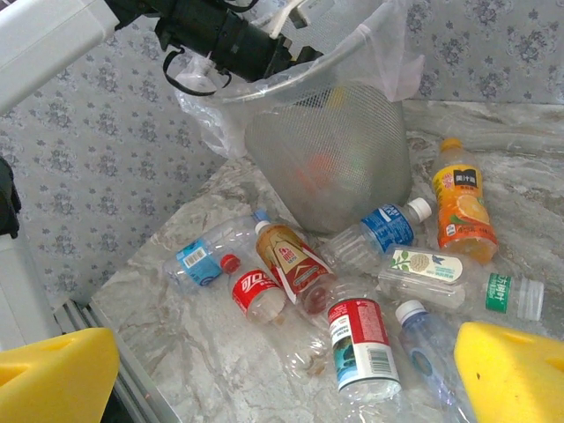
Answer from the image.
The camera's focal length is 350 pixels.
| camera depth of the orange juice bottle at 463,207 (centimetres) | 41.7 |
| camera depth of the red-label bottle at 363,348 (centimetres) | 35.1 |
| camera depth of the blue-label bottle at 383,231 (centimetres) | 44.5 |
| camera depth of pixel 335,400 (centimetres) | 38.7 |
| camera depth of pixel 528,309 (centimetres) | 33.5 |
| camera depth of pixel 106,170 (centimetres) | 72.8 |
